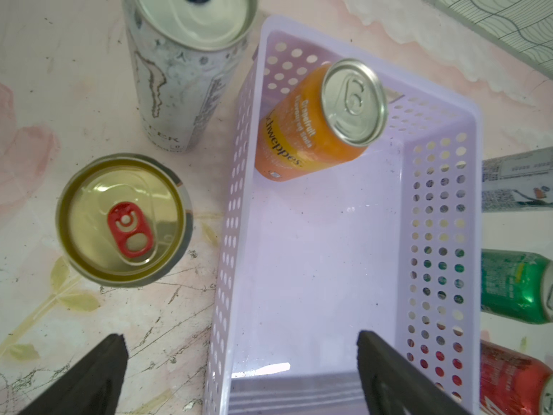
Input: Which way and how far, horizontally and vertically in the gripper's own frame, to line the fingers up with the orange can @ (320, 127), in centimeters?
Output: right by 5.1, up by 6.2
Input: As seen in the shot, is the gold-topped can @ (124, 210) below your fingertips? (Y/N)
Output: N.
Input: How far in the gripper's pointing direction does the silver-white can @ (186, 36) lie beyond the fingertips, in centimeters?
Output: 5.2
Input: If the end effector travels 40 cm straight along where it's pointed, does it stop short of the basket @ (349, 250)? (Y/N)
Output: N.
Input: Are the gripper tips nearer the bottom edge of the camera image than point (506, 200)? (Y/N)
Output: Y.
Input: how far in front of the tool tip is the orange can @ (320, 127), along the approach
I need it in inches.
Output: 3.8
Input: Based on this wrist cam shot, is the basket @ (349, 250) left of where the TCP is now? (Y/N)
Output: N.
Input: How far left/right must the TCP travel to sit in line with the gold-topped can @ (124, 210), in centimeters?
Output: left by 5.4
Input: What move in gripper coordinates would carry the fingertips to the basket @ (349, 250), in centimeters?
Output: right by 13.0, down by 8.3, forward by 17.5
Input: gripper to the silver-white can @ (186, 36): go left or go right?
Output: left
